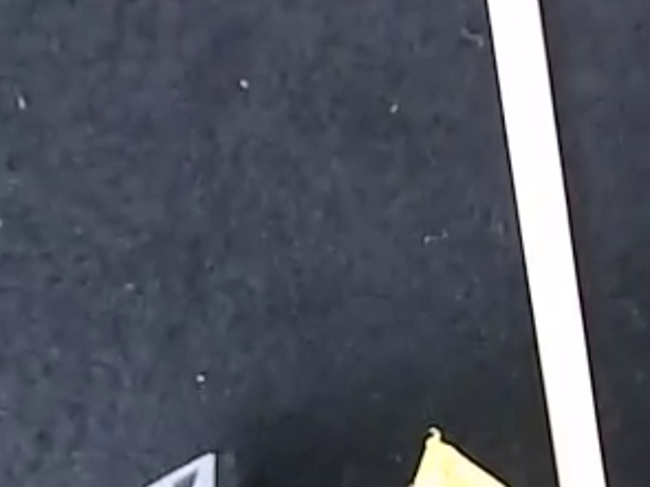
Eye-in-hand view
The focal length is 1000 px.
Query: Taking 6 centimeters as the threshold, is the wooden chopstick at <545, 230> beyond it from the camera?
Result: yes
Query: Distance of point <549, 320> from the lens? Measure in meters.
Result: It's about 0.122 meters away.
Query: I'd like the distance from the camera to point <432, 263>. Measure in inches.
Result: It's roughly 4.9 inches from the lens.
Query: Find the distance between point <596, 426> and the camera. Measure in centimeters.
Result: The camera is 12.3 centimeters from point <596, 426>.
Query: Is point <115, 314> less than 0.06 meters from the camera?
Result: no
